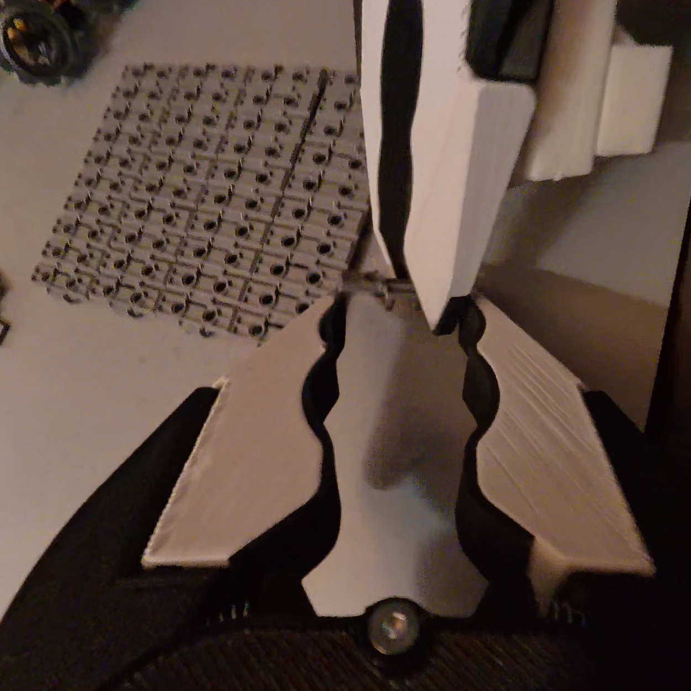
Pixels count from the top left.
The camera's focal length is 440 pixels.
Q: Which object, the spot at (60, 653) or the spot at (85, 263), has more distance to the camera?
1) the spot at (85, 263)
2) the spot at (60, 653)
A: 1
Q: How far back from the lens is the spot at (586, 160)?
1) 10 cm
2) 20 cm
3) 5 cm
A: 1
Q: What's the depth of the spot at (689, 121) in this frame?
1) 9 cm
2) 13 cm
A: 2
Q: Which is nearer in depth, the spot at (561, 165) or the spot at (248, 263)?
1) the spot at (248, 263)
2) the spot at (561, 165)
A: 2
Q: Work out how far the spot at (48, 631) is from the camera's viewpoint.
1) 6 cm
2) 9 cm
A: 1
Q: Measure the straight-line distance from the spot at (48, 631) to the spot at (561, 165).
1) 7 cm
2) 12 cm
A: 2
Q: what is distance between the spot at (85, 263) and the spot at (248, 263)
1) 8 cm
2) 13 cm
A: 1
